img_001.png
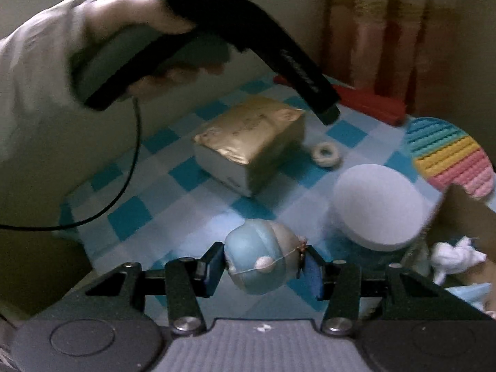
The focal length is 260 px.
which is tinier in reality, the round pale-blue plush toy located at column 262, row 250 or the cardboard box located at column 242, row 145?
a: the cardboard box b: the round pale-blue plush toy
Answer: b
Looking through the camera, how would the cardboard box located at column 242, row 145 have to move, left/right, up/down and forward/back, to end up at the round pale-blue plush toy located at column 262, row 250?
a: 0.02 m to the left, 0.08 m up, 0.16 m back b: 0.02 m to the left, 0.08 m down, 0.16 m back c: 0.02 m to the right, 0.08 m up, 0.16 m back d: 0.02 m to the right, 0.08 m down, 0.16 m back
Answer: d
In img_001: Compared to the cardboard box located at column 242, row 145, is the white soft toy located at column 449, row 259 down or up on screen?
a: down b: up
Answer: a
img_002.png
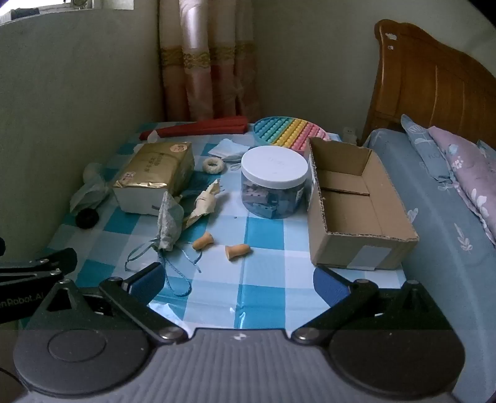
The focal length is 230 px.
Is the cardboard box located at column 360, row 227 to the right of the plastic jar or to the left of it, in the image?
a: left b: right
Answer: b
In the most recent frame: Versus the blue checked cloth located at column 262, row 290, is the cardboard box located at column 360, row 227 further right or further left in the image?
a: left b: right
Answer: b
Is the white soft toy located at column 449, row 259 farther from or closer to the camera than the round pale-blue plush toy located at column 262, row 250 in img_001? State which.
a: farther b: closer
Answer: a
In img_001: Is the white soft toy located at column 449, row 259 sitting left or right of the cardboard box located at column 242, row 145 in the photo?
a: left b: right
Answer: b
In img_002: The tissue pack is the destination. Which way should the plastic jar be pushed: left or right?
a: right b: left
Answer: b
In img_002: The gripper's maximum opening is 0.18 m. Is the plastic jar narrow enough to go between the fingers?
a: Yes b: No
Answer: a
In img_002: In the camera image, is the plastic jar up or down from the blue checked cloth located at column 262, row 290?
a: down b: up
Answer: b
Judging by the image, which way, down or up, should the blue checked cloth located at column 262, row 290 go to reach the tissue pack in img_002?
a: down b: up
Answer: b
